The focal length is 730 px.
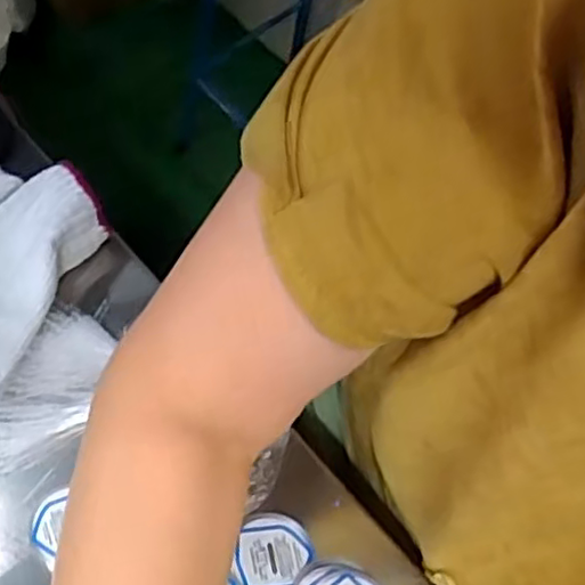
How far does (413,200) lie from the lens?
0.720ft

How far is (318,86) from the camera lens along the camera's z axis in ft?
0.776

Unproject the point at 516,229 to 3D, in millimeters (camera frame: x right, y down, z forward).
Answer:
(60, -15, 222)

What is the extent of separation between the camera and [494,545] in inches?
13.84

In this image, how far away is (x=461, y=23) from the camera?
204mm

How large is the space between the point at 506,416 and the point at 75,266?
0.981 ft

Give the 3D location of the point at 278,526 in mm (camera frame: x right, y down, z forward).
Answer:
(-7, 131, 395)

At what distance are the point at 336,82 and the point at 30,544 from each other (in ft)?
0.948

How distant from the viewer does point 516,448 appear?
0.947ft

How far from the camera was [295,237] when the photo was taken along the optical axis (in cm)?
23.4

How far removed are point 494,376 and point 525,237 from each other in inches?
3.02

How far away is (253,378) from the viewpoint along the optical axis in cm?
25.5

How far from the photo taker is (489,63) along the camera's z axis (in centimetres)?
20.3

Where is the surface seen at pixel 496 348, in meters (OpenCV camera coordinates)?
(0.071, 0.022, 0.278)

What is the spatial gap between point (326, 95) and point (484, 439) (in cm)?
15.1

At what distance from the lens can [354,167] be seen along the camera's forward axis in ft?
0.733

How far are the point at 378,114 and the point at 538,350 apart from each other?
0.100m
